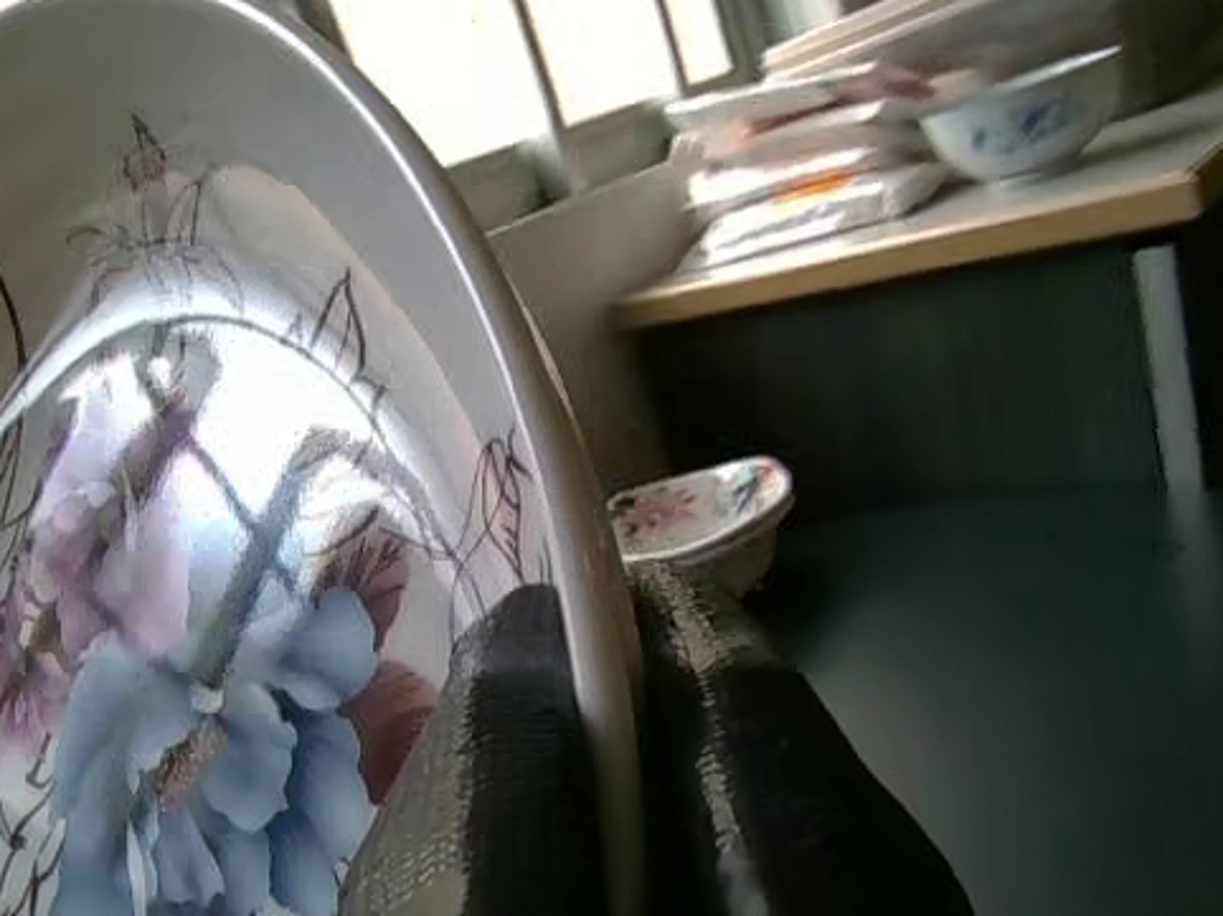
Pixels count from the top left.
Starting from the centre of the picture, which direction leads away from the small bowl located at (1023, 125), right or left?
left
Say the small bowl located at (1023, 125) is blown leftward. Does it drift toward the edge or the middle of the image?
the middle
